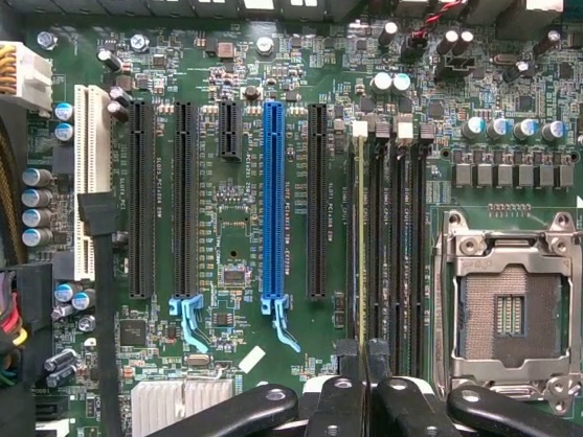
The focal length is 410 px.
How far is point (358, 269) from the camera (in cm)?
19.7
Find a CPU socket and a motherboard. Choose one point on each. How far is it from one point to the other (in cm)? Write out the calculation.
CPU socket: pixel (513, 282), depth ≈ 20.3 cm
Motherboard: pixel (321, 184), depth ≈ 19.2 cm
Difference across the image ≈ 10.6 cm
Depth difference = 20.3 - 19.2 = 1.1 cm
Straight-line distance = √(difference across the image² + depth difference²) = √(10.6² + 1.1²) = 10.7 cm
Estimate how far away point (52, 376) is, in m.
0.18
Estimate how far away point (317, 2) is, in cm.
18.3
